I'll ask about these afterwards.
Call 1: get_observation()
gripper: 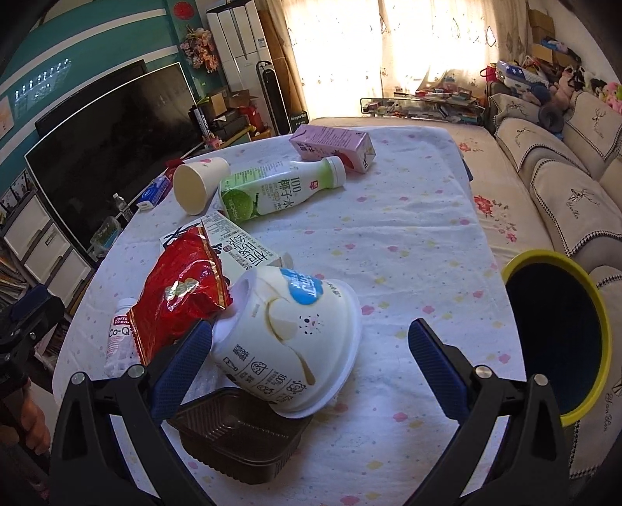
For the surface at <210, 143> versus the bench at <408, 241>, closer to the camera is the bench at <408, 241>.
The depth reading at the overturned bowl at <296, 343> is 9.9 cm.
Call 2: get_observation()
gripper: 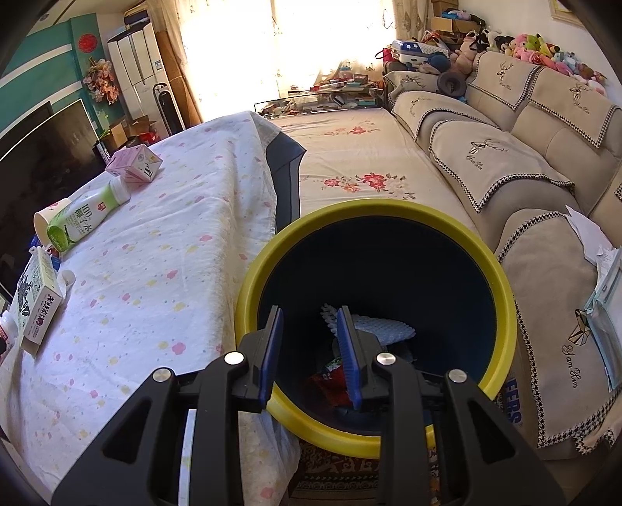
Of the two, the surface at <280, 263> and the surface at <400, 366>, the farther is the surface at <280, 263>.
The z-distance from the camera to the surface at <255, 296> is 19.6 cm.
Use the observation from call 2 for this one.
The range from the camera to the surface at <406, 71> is 139.6 cm.
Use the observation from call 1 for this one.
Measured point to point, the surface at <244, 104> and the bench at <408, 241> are 239.6 cm apart.
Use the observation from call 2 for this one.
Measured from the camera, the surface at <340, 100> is 196.0 cm away.
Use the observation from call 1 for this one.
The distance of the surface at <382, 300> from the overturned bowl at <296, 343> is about 10.6 cm.
